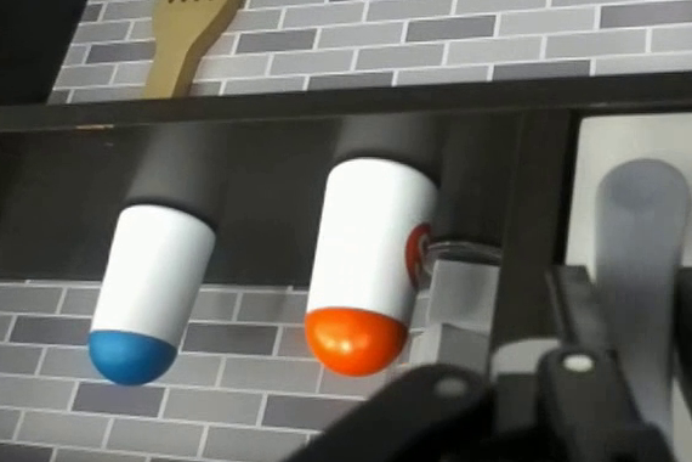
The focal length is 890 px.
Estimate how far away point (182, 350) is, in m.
0.36
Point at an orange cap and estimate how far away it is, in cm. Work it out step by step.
Location: (352, 336)
Edges: (306, 334), (400, 350)
Apparent size = √((400 - 306)² + (350 - 334)²) = 95 px
Real size ≈ 2.6 cm
Depth = focal length · real size / apparent size = 890 · 2.6 / 95 = 24.4 cm
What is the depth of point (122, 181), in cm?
29.2
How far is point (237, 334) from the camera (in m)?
0.36
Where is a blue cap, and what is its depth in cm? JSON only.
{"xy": [131, 358], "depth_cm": 28.8}
